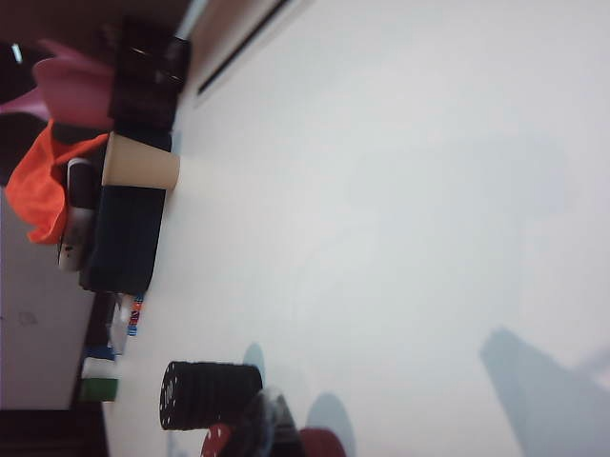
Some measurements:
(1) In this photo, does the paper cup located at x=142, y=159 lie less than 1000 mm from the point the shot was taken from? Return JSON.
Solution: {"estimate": true}
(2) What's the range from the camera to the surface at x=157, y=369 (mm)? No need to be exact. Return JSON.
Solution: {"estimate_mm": 528}
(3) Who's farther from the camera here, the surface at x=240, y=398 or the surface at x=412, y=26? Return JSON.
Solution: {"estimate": "surface at x=240, y=398"}
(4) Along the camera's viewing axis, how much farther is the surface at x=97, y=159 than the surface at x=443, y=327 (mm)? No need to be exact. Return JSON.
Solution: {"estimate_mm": 609}
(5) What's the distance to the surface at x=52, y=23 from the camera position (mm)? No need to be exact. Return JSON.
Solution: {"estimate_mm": 669}
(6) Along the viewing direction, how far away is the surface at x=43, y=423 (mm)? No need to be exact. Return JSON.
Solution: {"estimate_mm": 2304}
